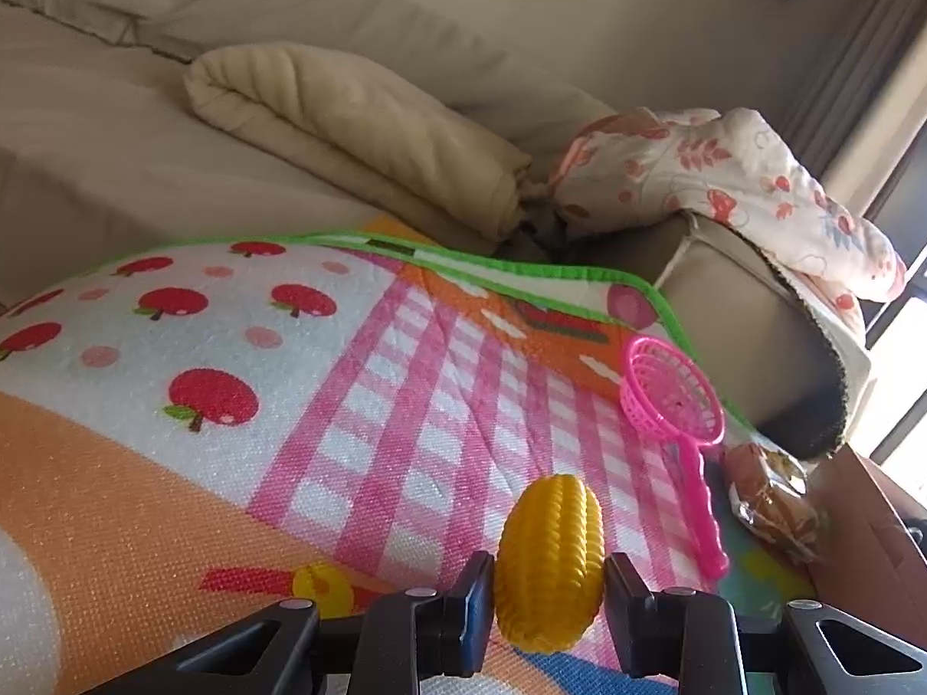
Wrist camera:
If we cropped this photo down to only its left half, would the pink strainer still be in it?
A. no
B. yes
A
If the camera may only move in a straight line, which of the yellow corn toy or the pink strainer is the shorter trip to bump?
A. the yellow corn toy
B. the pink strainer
A
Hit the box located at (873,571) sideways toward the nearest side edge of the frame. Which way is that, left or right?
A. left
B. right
B
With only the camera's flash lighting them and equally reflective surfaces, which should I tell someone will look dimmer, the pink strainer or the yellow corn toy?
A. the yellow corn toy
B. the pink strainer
B
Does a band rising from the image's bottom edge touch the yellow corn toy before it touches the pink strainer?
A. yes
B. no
A
